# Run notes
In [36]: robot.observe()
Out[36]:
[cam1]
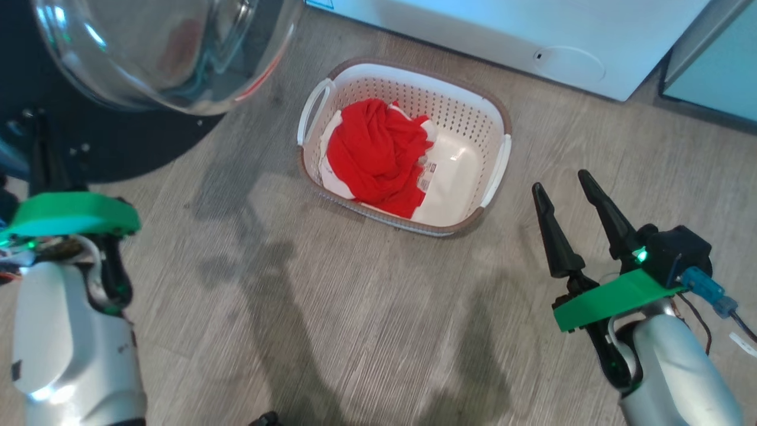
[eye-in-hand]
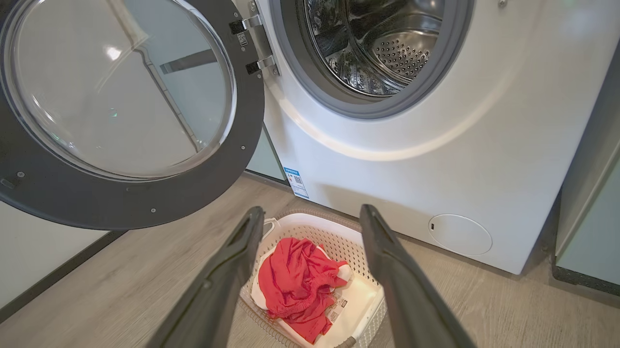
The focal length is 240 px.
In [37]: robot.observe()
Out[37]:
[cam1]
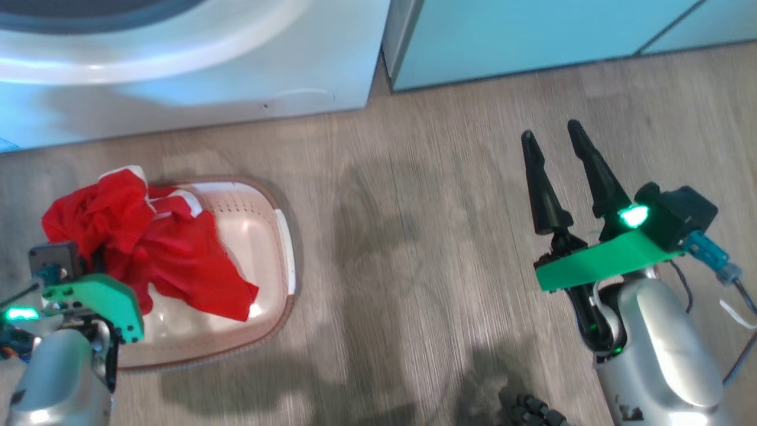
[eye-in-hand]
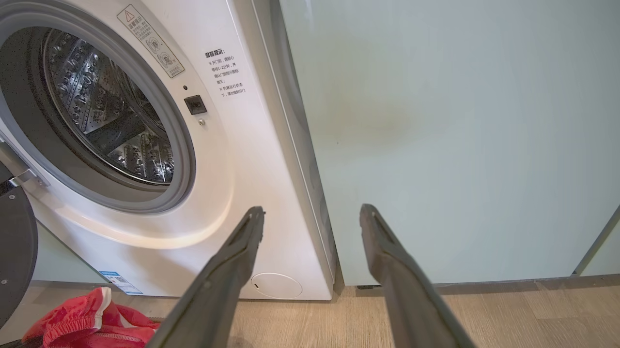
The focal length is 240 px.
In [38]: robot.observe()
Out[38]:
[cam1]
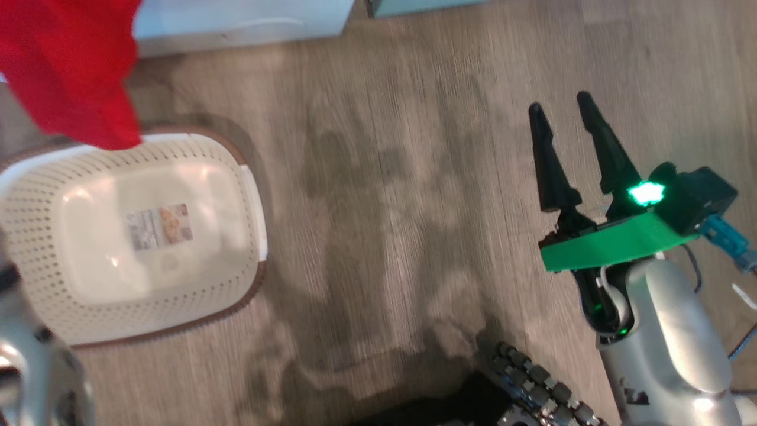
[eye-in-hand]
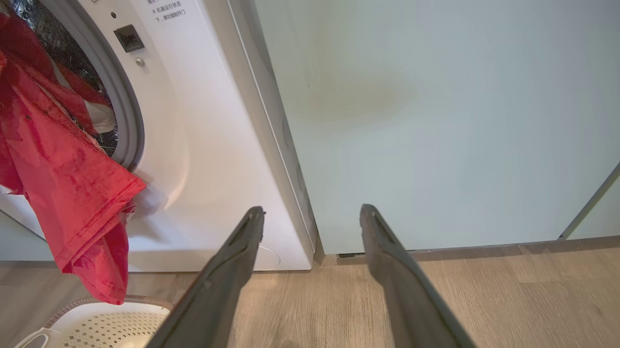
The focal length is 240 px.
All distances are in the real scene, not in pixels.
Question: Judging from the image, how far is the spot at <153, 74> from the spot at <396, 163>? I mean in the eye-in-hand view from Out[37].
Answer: Just about 0.318 m.

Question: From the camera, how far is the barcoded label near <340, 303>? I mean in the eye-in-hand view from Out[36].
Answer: About 0.481 m.

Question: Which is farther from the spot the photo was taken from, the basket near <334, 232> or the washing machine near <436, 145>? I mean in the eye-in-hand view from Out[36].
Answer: The basket is further.

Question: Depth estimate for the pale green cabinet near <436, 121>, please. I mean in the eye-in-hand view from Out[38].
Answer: The depth is 0.253 m.

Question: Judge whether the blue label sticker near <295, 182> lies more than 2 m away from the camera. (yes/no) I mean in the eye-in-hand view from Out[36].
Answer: no

